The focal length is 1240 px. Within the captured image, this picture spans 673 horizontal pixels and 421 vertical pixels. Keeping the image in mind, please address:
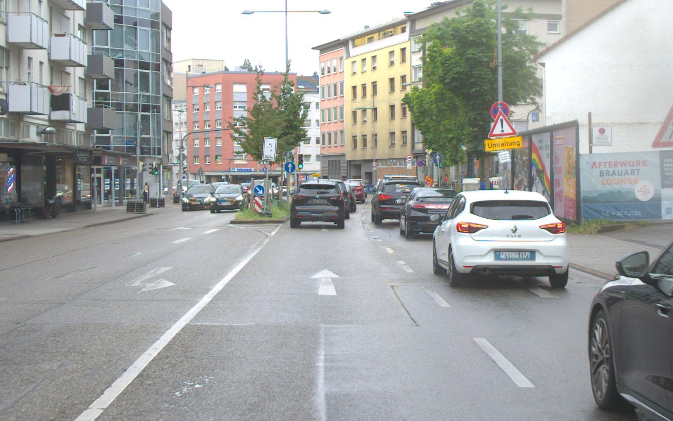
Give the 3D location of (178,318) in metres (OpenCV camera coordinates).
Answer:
(-1.76, 1.19, 13.82)

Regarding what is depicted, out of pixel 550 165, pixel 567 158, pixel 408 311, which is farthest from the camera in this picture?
pixel 550 165

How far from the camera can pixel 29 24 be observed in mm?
50189

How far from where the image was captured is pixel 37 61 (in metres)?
53.5

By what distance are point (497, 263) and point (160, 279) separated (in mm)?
5211

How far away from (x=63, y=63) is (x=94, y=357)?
49953 mm

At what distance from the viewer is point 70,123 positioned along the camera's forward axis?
60.1 m

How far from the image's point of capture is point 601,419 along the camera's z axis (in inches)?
322

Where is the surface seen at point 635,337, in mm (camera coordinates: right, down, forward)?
(1828, 774, 7594)

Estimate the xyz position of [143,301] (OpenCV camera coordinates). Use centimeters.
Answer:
(-246, 116, 1580)

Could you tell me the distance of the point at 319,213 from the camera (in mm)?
40756

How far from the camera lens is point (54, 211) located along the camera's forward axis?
57097mm

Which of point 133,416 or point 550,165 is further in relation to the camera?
point 550,165

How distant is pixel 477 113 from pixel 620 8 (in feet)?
89.6

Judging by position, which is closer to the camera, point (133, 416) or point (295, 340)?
point (133, 416)

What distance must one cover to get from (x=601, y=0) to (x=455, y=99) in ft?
63.6

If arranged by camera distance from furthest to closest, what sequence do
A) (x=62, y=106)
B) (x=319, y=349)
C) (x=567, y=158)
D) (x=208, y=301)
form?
(x=62, y=106) > (x=567, y=158) > (x=208, y=301) > (x=319, y=349)

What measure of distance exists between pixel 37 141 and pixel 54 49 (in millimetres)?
7176

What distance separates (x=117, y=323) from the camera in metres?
13.2

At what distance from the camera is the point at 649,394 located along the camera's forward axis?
7.18m

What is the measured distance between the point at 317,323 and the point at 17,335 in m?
3.15

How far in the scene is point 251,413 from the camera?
27.3 ft
